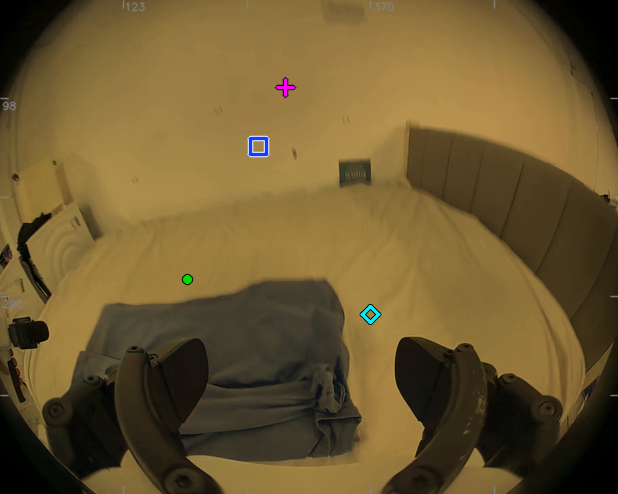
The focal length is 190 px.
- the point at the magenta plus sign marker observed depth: 69.0 cm
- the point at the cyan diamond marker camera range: 30.9 cm
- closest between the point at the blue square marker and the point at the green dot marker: The point at the green dot marker
